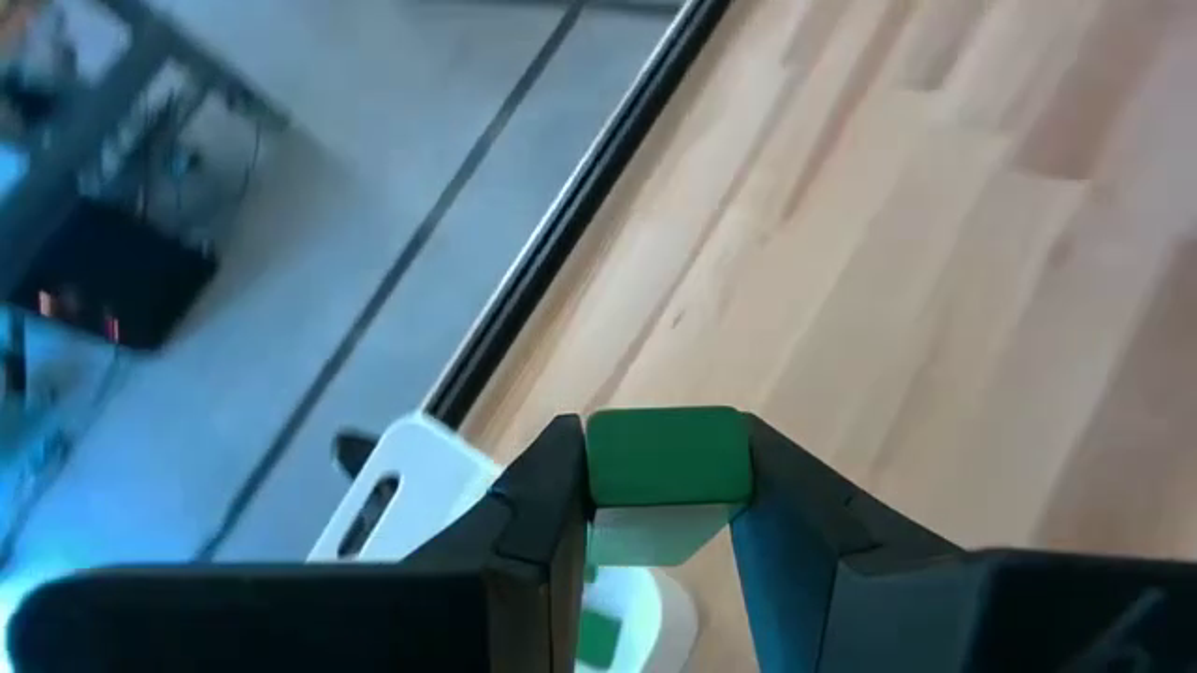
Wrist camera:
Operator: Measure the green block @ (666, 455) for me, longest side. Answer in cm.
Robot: 2.4
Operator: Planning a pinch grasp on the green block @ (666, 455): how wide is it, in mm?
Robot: 13
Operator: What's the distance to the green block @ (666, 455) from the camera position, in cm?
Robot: 8.8
